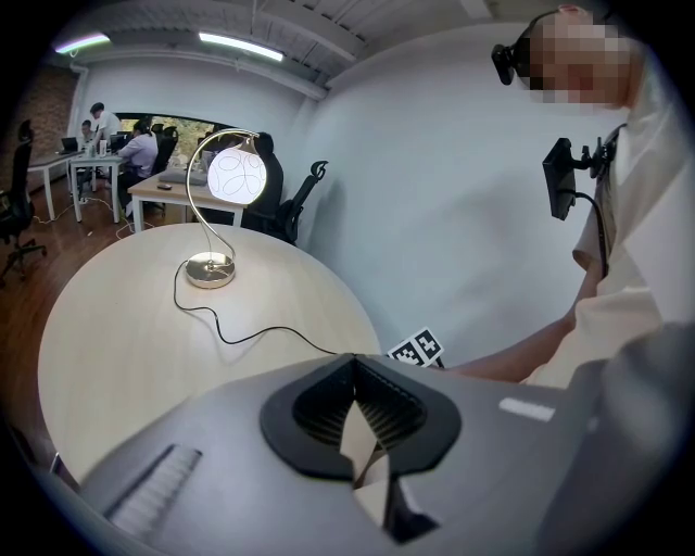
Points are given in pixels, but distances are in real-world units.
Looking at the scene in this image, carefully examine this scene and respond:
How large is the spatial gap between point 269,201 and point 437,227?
3.967 ft

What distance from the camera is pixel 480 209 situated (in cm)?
54.7

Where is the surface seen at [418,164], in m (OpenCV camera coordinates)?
(0.387, -0.630, 0.780)

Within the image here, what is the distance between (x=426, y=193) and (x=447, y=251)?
0.33 m

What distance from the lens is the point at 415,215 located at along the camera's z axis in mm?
797

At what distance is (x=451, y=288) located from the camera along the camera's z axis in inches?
25.19

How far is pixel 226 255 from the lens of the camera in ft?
1.51

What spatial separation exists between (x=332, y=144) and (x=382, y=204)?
125.6 centimetres

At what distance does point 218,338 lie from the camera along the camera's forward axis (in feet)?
0.96

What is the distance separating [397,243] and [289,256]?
0.57 meters

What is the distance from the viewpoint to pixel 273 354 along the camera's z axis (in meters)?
0.33

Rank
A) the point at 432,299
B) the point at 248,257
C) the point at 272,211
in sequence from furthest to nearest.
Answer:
the point at 272,211
the point at 432,299
the point at 248,257

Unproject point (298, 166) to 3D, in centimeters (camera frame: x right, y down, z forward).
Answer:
(-86.7, -184.5, 239.1)

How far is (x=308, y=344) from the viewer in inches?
15.78

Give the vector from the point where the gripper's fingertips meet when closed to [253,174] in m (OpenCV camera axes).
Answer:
(-0.214, -0.272, 0.179)

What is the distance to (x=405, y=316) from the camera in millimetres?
812

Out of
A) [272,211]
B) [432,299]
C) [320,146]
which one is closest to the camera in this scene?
[432,299]

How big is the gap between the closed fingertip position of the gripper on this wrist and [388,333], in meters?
0.85

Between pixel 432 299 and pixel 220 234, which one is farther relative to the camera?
pixel 432 299

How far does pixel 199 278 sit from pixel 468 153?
1141 millimetres

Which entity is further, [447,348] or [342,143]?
[342,143]

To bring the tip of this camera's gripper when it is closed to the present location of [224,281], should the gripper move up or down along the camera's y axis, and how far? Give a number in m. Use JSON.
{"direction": "up", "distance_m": 0.038}

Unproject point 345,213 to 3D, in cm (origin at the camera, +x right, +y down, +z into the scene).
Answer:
(-3.1, -50.6, 126.7)

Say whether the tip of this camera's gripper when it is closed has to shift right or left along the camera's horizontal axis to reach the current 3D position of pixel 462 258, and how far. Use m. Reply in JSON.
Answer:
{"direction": "right", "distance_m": 0.464}

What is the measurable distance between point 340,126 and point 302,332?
2.14 meters

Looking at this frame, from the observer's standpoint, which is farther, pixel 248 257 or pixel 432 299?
pixel 432 299

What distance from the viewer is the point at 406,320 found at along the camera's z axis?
804 millimetres
